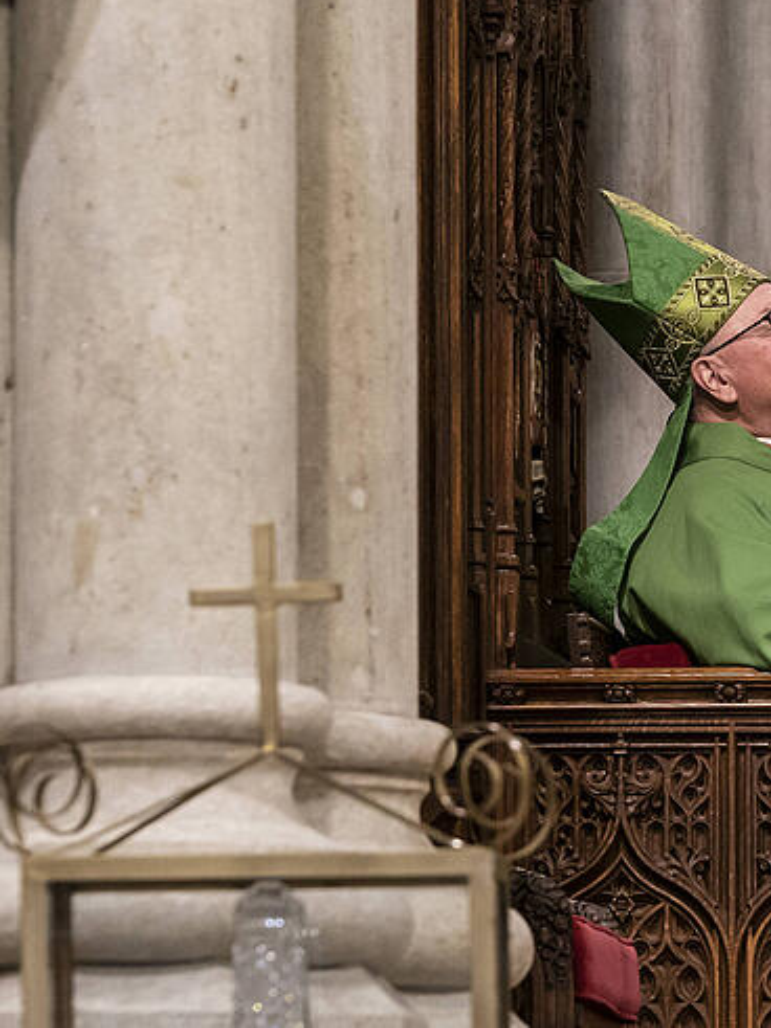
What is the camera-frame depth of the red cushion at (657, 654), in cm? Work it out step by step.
Opposite edges: (609, 661), (693, 661)
Physical size parallel to the image plane ≈ 13.9 cm
Apparent size = 693 - 609 = 84 px
Focal length ≈ 6440 px
Distance = focal length × physical size / apparent size = 6440 × 13.9 / 84 = 1065.7 cm
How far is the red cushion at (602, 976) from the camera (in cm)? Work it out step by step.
Opposite edges: (574, 915), (636, 1022)
Physical size parallel to the image plane ≈ 18.1 cm
Apparent size = √((636 - 574)² + (1022 - 915)²) = 124 px
Distance = focal length × physical size / apparent size = 6440 × 18.1 / 124 = 940.0 cm
